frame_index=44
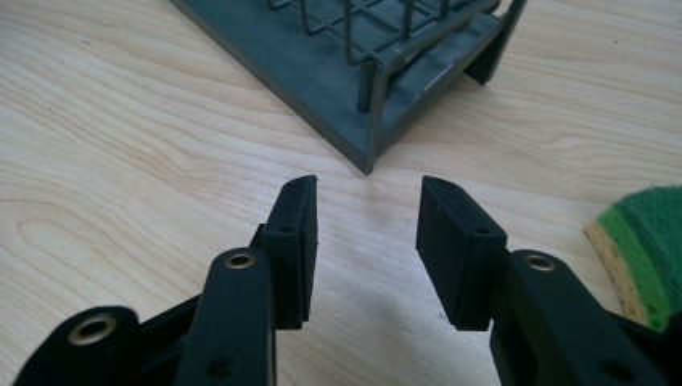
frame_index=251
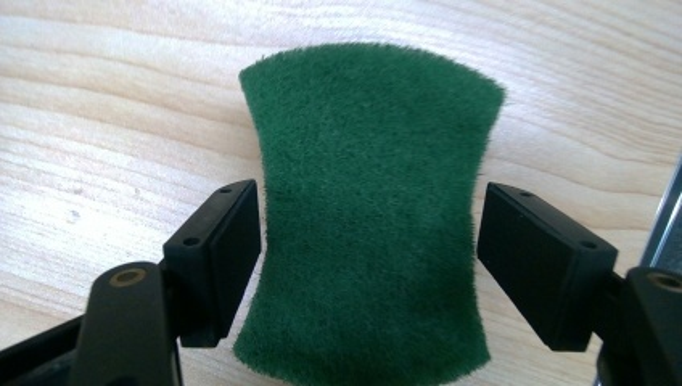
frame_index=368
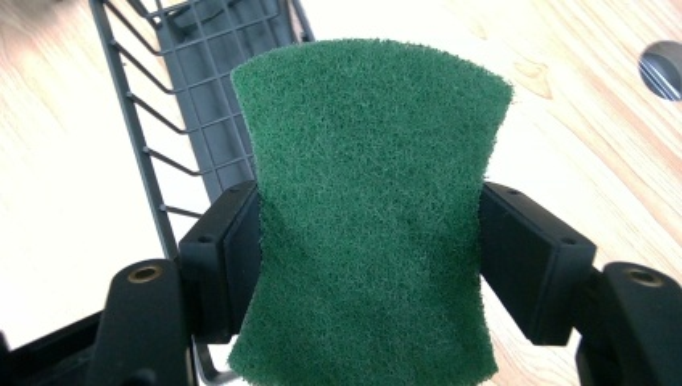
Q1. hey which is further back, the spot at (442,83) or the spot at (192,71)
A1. the spot at (192,71)

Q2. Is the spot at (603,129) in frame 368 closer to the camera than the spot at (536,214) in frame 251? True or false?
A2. false

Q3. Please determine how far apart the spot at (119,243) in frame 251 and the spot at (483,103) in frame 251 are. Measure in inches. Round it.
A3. 5 in

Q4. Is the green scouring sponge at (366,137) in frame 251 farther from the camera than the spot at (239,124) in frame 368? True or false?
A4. false

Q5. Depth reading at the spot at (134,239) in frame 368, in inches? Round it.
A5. 10 in

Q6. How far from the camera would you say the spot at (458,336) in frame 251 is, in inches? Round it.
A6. 4 in

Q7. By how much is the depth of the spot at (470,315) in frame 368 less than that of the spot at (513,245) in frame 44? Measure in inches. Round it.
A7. 2 in

